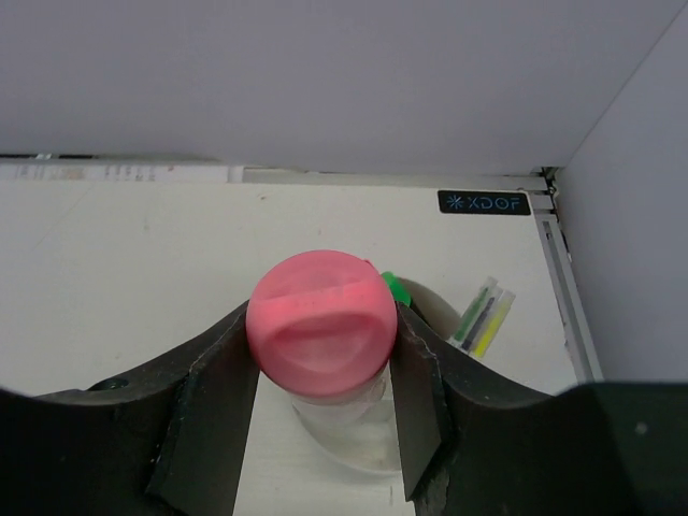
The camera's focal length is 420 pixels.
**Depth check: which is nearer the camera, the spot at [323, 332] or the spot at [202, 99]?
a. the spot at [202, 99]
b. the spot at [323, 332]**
b

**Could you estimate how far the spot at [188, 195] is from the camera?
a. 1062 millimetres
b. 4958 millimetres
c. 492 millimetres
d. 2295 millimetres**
c

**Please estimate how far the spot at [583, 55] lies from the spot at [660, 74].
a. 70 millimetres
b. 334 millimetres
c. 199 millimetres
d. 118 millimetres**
a

